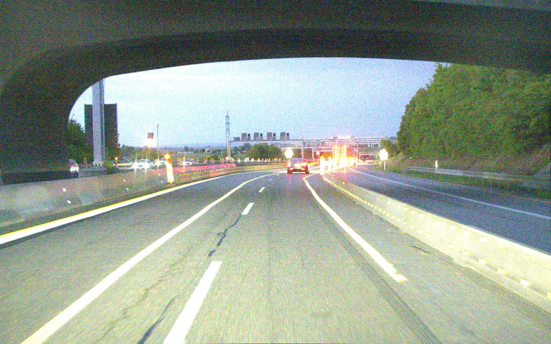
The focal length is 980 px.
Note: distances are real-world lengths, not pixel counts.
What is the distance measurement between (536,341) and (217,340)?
2.62m

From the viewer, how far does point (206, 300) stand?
1018 cm

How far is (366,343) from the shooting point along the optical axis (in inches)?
315

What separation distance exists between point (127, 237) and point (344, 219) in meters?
7.04

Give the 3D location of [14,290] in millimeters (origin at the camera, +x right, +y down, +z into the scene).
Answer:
(-2844, 1333, 10793)

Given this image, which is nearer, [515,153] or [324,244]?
[324,244]

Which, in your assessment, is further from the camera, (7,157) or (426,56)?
(426,56)

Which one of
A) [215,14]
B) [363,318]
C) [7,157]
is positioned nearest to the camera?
[363,318]

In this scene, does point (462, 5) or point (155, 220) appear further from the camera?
point (462, 5)

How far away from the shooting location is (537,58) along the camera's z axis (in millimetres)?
48716

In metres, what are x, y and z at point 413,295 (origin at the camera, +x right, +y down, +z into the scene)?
(1.51, 1.37, 10.60)

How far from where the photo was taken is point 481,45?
157 feet

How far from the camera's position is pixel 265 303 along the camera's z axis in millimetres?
10002

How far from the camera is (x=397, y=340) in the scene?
26.9ft

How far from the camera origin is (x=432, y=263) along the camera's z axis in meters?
13.8

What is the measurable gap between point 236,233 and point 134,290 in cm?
798

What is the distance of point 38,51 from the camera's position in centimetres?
3128

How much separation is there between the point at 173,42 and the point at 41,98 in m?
7.79

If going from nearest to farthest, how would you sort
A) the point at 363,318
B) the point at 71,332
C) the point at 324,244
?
1. the point at 71,332
2. the point at 363,318
3. the point at 324,244

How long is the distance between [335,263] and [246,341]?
581 centimetres

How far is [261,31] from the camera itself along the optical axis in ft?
116

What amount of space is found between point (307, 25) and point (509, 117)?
3478 cm

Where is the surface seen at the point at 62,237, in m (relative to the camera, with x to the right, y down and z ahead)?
(-3.77, 1.22, 17.51)
